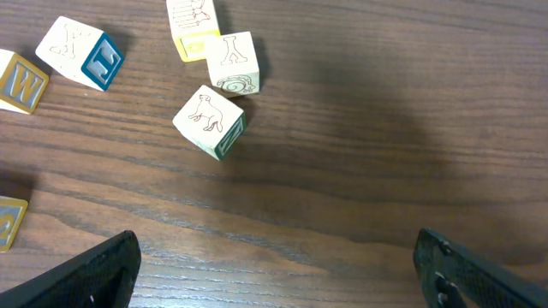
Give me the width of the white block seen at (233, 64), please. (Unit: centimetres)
2.9

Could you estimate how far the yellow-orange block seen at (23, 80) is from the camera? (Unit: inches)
6.8

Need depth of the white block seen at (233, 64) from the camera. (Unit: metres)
0.167

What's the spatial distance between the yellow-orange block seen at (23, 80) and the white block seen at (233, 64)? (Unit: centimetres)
13.4

